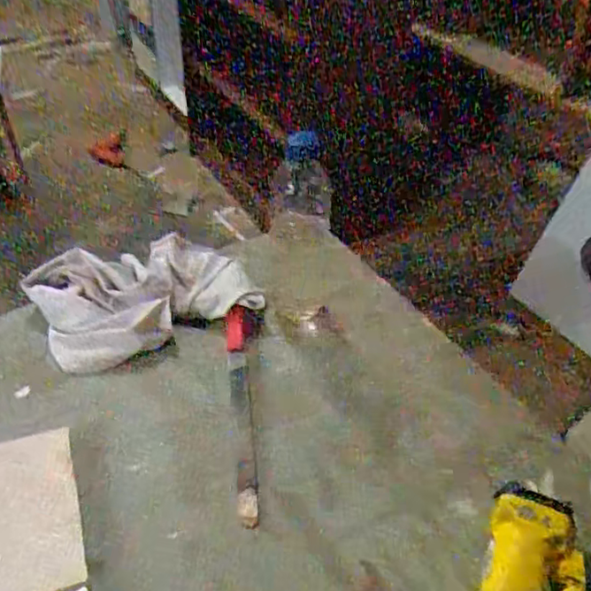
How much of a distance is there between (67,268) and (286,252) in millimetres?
262

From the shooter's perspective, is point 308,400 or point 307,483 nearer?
point 307,483

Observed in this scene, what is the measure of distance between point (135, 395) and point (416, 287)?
13.74 inches

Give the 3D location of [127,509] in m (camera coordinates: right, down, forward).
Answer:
(-0.148, 0.188, 0.539)

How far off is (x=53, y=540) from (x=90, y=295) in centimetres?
28.8

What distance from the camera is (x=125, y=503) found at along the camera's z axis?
543mm

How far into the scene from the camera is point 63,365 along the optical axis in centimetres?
67.1

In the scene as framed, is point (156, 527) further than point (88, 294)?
No

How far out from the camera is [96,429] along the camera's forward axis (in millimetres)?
606

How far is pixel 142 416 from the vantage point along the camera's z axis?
2.038 ft

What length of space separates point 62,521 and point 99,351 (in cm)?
19.8

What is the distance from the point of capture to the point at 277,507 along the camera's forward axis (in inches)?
21.68

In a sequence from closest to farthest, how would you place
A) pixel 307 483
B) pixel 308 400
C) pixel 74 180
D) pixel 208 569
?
pixel 208 569 → pixel 307 483 → pixel 308 400 → pixel 74 180

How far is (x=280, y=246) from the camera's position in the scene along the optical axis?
0.746m

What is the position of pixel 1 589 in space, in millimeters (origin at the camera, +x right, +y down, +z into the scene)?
(-230, 230, 478)

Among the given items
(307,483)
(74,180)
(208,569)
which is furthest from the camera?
(74,180)

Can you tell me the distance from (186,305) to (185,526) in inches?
10.76

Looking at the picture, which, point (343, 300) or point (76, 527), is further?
point (343, 300)

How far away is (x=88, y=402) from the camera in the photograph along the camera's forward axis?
0.633 m

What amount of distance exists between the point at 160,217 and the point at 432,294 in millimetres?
345

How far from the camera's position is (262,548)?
0.522m

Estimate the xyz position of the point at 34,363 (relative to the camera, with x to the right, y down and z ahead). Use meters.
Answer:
(-0.289, 0.075, 0.677)

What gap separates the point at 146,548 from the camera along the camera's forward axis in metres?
0.511
